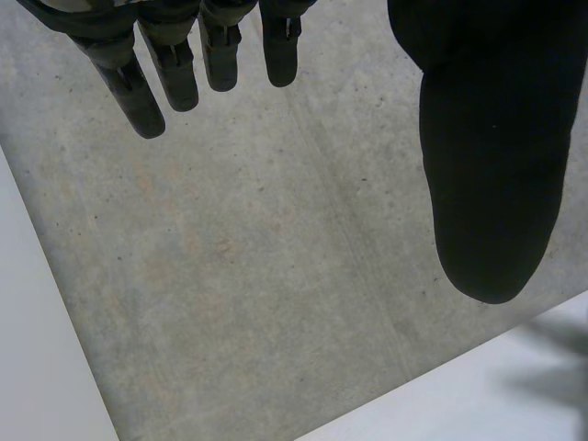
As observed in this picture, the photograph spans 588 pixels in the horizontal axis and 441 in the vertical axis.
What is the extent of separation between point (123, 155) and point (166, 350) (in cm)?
39.6

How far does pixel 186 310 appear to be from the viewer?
713mm

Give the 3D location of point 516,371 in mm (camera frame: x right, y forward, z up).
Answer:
(390, 628, -260)

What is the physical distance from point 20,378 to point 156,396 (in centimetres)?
25.1

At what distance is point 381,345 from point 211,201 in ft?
1.513

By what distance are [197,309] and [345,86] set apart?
56.1 centimetres

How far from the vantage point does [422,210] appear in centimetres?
78.2

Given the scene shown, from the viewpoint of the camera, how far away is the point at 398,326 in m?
0.758

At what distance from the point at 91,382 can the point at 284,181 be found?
20.84 inches

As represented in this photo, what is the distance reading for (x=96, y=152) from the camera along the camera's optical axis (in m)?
0.712

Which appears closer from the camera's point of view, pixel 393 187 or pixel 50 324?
pixel 50 324

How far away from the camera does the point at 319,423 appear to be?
2.375ft

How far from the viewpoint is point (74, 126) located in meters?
0.710

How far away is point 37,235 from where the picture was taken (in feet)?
2.266

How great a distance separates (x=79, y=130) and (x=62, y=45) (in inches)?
6.97

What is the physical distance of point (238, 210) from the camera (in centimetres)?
73.6

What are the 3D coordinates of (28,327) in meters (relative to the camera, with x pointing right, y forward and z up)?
(-0.422, 0.566, -0.165)

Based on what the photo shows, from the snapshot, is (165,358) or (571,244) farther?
(571,244)

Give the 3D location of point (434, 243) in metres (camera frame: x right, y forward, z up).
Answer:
(0.302, 0.781, -0.042)

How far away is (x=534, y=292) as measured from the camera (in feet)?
2.620
